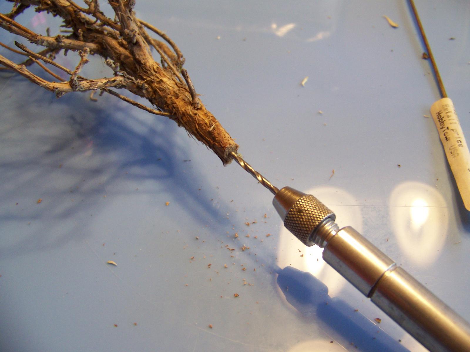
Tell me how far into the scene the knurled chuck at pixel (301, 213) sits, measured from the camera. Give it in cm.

9.5 centimetres

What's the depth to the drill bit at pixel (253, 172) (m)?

0.106 metres

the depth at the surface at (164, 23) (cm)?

15.1 centimetres

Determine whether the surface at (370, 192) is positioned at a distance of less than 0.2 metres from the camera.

yes

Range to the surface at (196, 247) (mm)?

112 millimetres

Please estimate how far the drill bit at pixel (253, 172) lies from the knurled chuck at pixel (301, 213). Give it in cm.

1.7 centimetres

